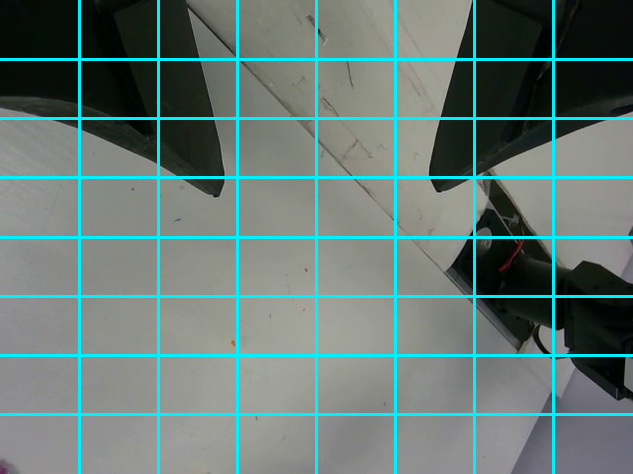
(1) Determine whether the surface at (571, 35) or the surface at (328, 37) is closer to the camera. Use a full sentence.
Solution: In the depth comparison of the surface at (571, 35) and the surface at (328, 37), the closer one is the surface at (571, 35).
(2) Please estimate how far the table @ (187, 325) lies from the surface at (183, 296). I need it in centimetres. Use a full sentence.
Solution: The direct distance between the table @ (187, 325) and the surface at (183, 296) works out to 1.9 centimetres.
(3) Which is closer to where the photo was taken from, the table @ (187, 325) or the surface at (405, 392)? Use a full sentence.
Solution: For the table @ (187, 325) versus the surface at (405, 392), closer to the camera is the table @ (187, 325).
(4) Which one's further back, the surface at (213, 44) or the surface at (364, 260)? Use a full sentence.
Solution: Between the surface at (213, 44) and the surface at (364, 260), the one lying at greater depth is the surface at (364, 260).
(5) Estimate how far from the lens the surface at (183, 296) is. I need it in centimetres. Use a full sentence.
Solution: The surface at (183, 296) has a depth from the camera of 23.1 centimetres.
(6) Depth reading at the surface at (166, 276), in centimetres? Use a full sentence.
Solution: The surface at (166, 276) sits 22.4 centimetres from the camera.
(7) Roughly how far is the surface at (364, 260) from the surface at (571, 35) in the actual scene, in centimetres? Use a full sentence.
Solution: As the crow flies, the surface at (364, 260) to the surface at (571, 35) is 24.3 centimetres.
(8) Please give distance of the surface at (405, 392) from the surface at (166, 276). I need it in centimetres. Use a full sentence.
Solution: The 3D distance between the surface at (405, 392) and the surface at (166, 276) comes to 25.7 centimetres.
